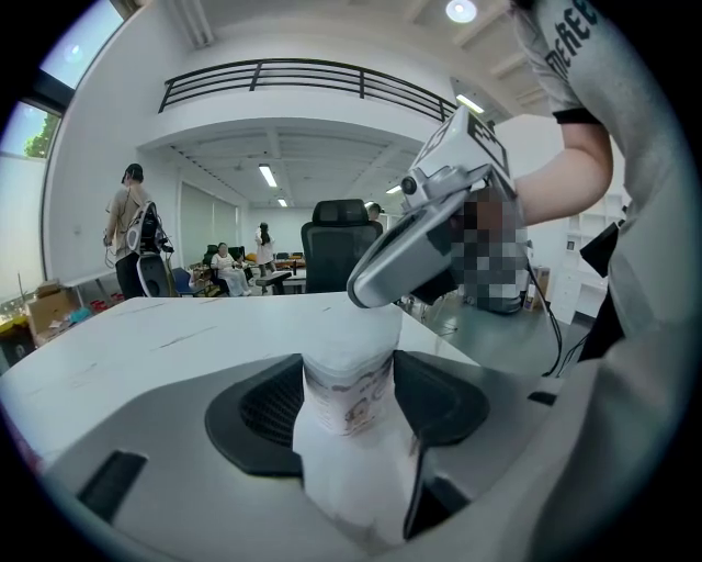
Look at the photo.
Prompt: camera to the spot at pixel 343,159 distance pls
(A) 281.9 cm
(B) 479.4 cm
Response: (A)

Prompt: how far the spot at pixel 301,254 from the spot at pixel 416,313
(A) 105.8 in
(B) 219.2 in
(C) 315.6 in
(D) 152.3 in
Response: (D)

